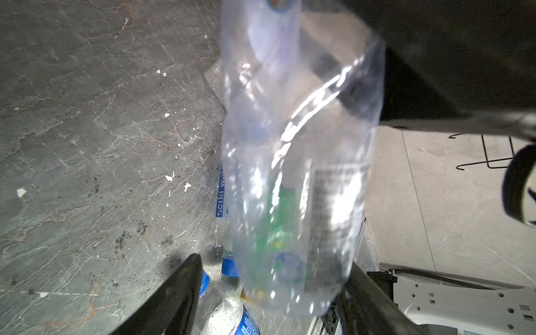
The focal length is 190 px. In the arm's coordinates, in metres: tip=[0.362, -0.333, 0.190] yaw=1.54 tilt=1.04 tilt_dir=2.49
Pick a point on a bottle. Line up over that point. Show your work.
Bottle: pixel (222, 314)
Where the gripper would land: (266, 266)
Offset right in the picture ≈ 0.078 m (measured parallel to the ground, though from here the point appears left of the landing spot)
Offset up in the picture ≈ -0.077 m
Picture right, in the arm's axes = (cos(yaw), sin(yaw)) = (cos(1.54), sin(1.54)) = (0.031, 1.000)
Picture up, in the arm's axes = (-sin(yaw), cos(yaw)) = (-1.000, 0.031)
Move = offset right × picture right + offset up × picture up = 0.078 × (0.031, 1.000) + (-0.077) × (-1.000, 0.031) = (0.079, 0.076) m
Goal = tip + move = (0.362, -0.333) + (0.079, 0.076) = (0.441, -0.257) m
Distance to move = √(0.079² + 0.076²) = 0.110 m
Lined up to begin with (within 0.02 m)? 0.110 ≥ 0.02, so no
